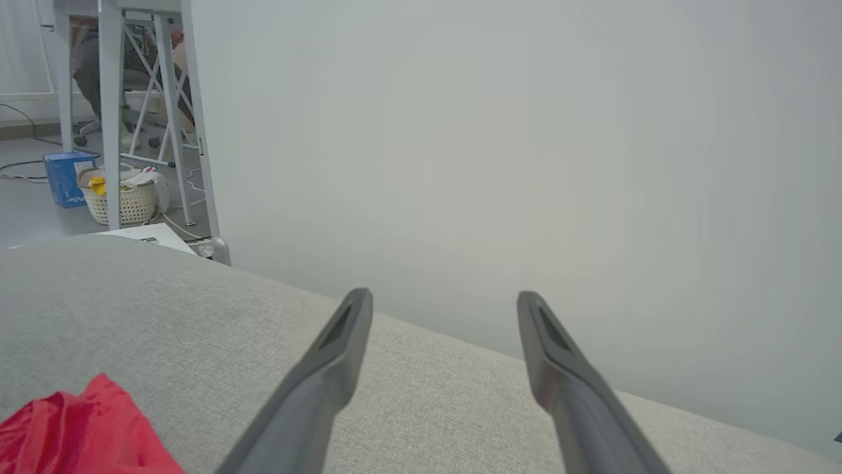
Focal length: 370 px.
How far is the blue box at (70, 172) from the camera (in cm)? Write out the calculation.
Actual size ≈ 19.4 cm
Edges: (68, 152), (74, 206)
Size in pixels = √((74 − 68)² + (206 − 152)²) = 54 px
Distance from the camera = focal length × actual size / size in pixels = 370 × 19.4 / 54 = 132.9 cm
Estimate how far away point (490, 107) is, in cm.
45.7
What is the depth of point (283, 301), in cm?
40.5
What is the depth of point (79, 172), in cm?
126.1
